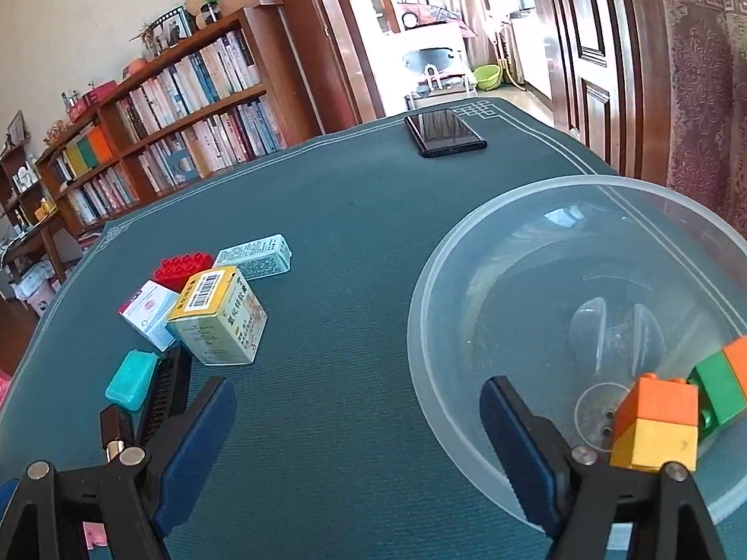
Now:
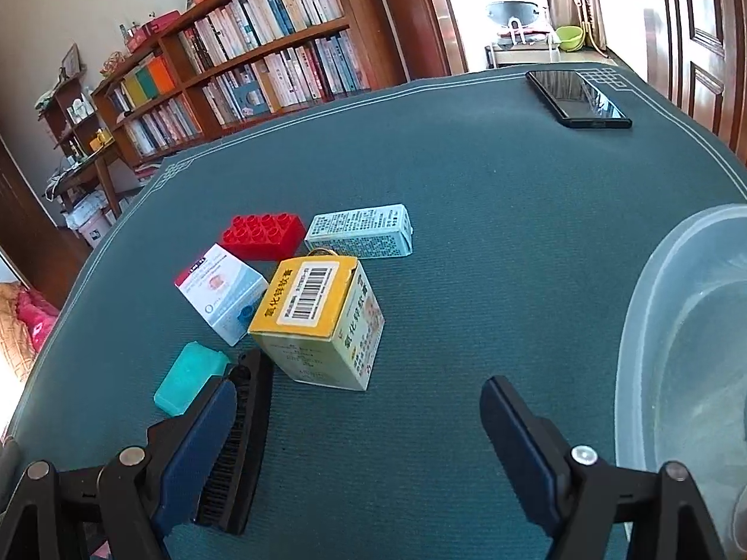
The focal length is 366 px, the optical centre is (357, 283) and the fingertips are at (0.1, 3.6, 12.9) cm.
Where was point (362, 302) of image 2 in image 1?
[242, 296]
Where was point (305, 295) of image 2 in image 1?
[202, 292]
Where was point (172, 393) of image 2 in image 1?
[119, 386]
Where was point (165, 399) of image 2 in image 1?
[114, 391]
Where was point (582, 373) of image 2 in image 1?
[405, 334]
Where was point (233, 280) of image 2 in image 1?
[161, 302]
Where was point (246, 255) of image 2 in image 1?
[171, 284]
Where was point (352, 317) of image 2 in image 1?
[233, 304]
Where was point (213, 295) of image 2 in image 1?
[147, 313]
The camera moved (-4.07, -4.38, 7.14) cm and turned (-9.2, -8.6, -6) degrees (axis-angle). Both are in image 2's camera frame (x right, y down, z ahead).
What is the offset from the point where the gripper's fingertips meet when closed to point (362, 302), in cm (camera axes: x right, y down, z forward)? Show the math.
In image 1: (242, 296)
Lens distortion: small
With the camera's turn undone = (242, 296) rotated by (9.2, 8.6, 6) degrees = (302, 229)
Parallax in y = 229 − 302 = -73 px
Pixels from centre = 229 − 283 = -54 px
Depth = (focal length × move down − pixels from centre × move ahead) ÷ parallax = (366 × (-4.38) − (-54) × 7.14) ÷ (-73) = (-1603.08 − (-385.56)) ÷ (-73) = -1217.52 ÷ (-73) = 16.7 cm
Right of the camera = (x − centre x) × depth ÷ focal length = (362 − 357) × 16.7 ÷ 366 = 0.2 cm
Down from the camera = (y − centre y) × depth ÷ focal length = (302 − 283) × 16.7 ÷ 366 = 0.9 cm
From the fingertips = (right, down, depth) − fingertips = (0.2, 0.9, 16.7) − (0.1, 3.6, 12.9) = (0.1, -2.7, 3.8) cm
Between the fingers? no
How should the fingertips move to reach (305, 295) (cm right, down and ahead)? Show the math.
In image 1: (202, 292)
Lens distortion: small
With the camera's turn undone = (202, 292) rotated by (9.2, 8.6, 6) degrees = (265, 221)
Parallax in y = 221 − 295 = -74 px
Pixels from centre = 221 − 283 = -62 px
Depth = (focal length × move down − pixels from centre × move ahead) ÷ parallax = (366 × (-4.38) − (-62) × 7.14) ÷ (-74) = (-1603.08 − (-442.68)) ÷ (-74) = -1160.4 ÷ (-74) = 15.7 cm
Right of the camera = (x − centre x) × depth ÷ focal length = (305 − 357) × 15.7 ÷ 366 = -2.2 cm
Down from the camera = (y − centre y) × depth ÷ focal length = (295 − 283) × 15.7 ÷ 366 = 0.5 cm
From the fingertips = (right, down, depth) − fingertips = (-2.2, 0.5, 15.7) − (0.1, 3.6, 12.9) = (-2.3, -3.1, 2.8) cm
Between the fingers? no
